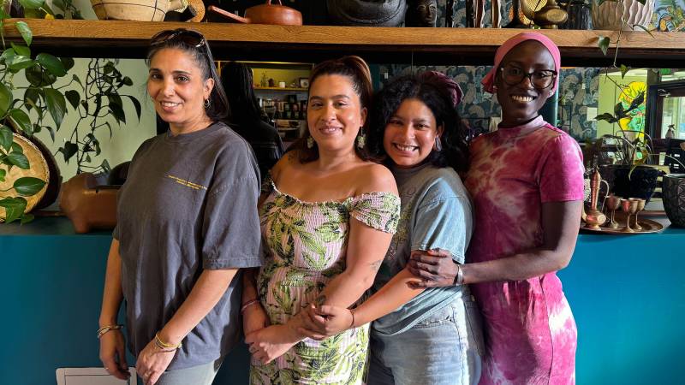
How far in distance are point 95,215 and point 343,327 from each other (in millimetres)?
957

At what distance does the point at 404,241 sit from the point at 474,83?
4835mm

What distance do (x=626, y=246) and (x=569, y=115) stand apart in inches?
183

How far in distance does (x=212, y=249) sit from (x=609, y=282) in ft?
4.42

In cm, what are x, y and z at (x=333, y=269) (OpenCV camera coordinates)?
(-2, 20, 126)

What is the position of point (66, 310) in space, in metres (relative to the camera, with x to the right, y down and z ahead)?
(-0.92, 0.39, 1.64)

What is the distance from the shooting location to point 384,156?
144cm

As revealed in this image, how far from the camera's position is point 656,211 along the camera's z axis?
80.0 inches

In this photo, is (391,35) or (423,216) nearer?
(423,216)

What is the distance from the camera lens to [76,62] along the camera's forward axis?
3117 millimetres

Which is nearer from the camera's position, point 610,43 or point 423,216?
point 423,216

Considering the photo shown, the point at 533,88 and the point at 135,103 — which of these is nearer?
the point at 533,88

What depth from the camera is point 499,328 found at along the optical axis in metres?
1.37

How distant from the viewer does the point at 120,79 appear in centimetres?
243

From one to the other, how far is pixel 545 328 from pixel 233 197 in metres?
0.89

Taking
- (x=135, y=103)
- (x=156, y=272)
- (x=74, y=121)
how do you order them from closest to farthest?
(x=156, y=272) < (x=135, y=103) < (x=74, y=121)

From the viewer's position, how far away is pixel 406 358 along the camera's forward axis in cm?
132

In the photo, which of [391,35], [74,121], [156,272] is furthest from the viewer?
[74,121]

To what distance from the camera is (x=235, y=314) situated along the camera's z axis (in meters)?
1.33

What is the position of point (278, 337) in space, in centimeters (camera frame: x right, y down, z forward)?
(-16, 37, 125)

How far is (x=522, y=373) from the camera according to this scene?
1349 mm

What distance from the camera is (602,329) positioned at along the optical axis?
5.67ft

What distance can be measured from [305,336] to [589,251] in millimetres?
1053
